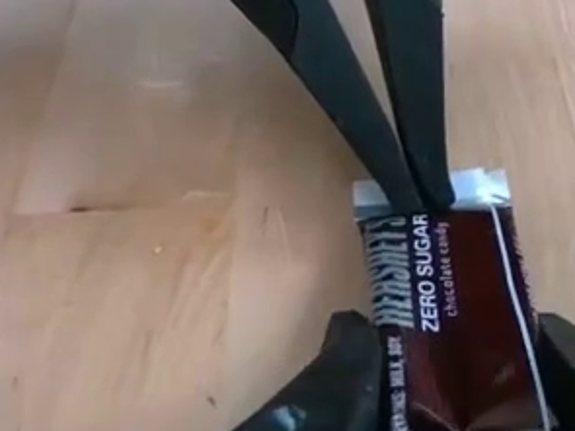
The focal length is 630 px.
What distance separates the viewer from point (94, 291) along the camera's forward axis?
124 mm

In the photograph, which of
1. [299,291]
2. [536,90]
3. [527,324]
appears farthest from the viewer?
[536,90]

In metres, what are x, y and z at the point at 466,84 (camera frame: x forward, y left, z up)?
(0.143, -0.041, 0.030)

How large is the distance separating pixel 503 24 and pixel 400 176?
0.063 meters

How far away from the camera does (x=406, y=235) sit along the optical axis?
0.112 m

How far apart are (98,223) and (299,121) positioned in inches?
1.80

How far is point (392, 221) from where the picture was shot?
0.115 meters

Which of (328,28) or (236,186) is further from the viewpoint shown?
(236,186)

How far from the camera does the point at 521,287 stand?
100 millimetres

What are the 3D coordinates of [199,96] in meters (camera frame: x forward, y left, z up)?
(0.149, 0.019, 0.026)

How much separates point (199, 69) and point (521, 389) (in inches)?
4.06

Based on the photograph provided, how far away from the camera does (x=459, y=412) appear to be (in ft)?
0.289

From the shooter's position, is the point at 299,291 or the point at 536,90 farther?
the point at 536,90

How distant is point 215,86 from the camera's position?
15.0 centimetres

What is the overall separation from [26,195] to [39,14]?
0.182ft

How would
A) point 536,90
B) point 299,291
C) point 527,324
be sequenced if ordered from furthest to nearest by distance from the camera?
point 536,90 > point 299,291 > point 527,324

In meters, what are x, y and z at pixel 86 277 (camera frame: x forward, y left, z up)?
(0.126, 0.036, -0.012)

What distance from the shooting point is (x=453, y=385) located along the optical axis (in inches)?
3.59

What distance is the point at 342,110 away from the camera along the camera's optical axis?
11.4 cm

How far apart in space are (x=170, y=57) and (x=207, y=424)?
0.088 metres

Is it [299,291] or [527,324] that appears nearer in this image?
[527,324]

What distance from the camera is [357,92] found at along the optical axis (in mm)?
114

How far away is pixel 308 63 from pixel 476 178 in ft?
0.128
